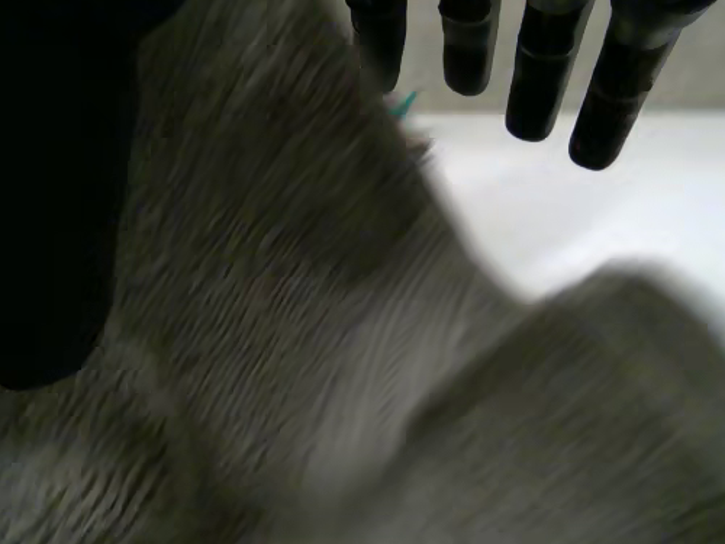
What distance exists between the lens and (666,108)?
0.561 m

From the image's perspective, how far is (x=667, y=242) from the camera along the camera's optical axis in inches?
10.84

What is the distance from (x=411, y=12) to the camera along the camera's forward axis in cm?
74.8

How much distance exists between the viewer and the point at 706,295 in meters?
0.226

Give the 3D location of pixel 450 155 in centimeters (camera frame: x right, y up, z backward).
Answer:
(7.9, 10.4, -52.1)

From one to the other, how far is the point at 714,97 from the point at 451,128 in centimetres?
25.2

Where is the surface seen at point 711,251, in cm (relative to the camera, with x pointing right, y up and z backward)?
(15.8, 0.9, -26.0)

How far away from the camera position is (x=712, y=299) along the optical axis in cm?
22.2

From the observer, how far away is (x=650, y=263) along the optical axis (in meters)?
0.259

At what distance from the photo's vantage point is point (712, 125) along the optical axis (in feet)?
1.565

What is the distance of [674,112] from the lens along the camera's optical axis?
0.549 metres

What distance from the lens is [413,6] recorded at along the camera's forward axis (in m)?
0.741

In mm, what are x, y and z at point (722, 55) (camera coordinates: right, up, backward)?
(317, 190, -511)
